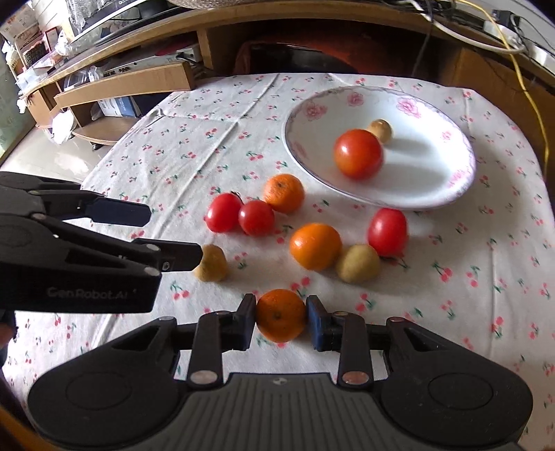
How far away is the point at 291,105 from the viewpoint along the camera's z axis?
302 millimetres

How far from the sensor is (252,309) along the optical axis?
12.6 cm

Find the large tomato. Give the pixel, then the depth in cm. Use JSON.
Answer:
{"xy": [358, 159], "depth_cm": 18.9}

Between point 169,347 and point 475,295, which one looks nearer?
point 169,347

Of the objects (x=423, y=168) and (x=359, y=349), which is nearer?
(x=359, y=349)

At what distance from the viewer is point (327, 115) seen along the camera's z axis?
257 mm

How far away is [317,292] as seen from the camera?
17.6cm

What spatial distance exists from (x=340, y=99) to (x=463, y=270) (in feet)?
0.722

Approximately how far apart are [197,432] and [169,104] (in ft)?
1.454

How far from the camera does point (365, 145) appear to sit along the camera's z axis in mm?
186

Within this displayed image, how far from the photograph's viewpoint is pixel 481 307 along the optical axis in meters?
0.147

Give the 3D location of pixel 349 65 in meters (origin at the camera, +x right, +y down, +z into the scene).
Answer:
(0.111, -0.278, 0.330)

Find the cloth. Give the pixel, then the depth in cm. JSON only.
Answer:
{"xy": [451, 278], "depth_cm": 16.4}

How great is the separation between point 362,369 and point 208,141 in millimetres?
288

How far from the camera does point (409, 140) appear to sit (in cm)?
23.3

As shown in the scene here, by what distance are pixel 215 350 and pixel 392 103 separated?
30.2 cm

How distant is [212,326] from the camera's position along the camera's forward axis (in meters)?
0.086

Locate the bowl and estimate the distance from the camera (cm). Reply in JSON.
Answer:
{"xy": [461, 173], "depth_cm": 18.0}

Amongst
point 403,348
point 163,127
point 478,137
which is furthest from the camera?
point 163,127

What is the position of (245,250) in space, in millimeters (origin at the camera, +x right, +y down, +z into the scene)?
(-27, 7, 201)

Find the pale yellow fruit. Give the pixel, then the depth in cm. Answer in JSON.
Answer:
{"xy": [213, 265], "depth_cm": 17.7}
